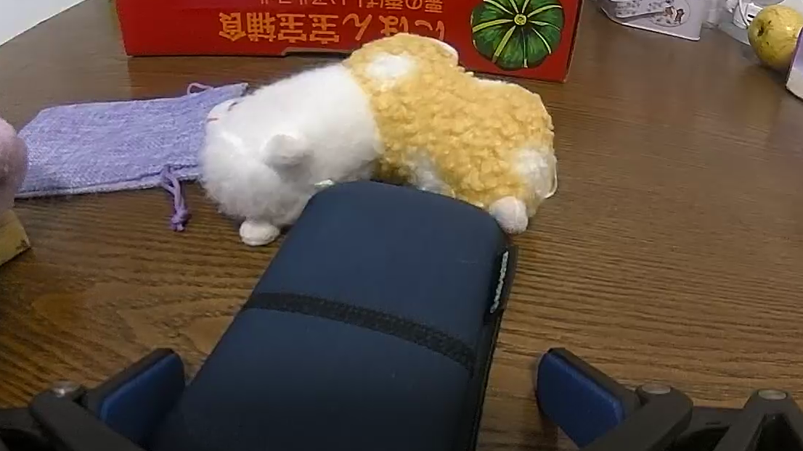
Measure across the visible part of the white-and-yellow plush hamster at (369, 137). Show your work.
Actual span ≈ 12.6 cm
Endpoints: (202, 145), (553, 129)
Span in pixels = √((553 − 202)² + (145 − 129)²) = 351 px
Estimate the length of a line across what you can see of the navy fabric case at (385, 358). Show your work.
Actual span ≈ 6.3 cm
Endpoints: (229, 326), (487, 380)
Span in pixels = √((487 − 229)² + (380 − 326)²) = 264 px
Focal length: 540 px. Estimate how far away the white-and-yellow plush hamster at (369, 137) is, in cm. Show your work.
Distance from the camera = focal length × actual span / span in pixels = 540 × 12.6 / 351 = 19.4 cm
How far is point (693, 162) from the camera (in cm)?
25.8
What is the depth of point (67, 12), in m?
0.519
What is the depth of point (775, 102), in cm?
34.4
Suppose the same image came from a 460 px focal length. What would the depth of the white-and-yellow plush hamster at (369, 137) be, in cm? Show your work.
Distance from the camera = focal length × actual span / span in pixels = 460 × 12.6 / 351 = 16.5 cm
